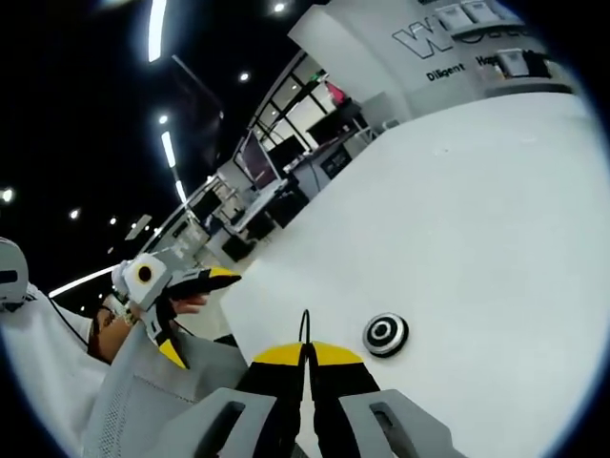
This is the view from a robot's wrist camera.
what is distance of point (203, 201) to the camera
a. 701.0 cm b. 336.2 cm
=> b
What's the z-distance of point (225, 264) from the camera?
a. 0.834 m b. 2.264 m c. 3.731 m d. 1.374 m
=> c
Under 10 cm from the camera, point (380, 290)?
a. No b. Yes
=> a
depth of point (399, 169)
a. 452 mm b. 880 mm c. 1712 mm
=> a
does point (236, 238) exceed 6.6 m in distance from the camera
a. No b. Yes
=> a
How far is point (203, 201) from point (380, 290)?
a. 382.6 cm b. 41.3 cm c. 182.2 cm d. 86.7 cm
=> a
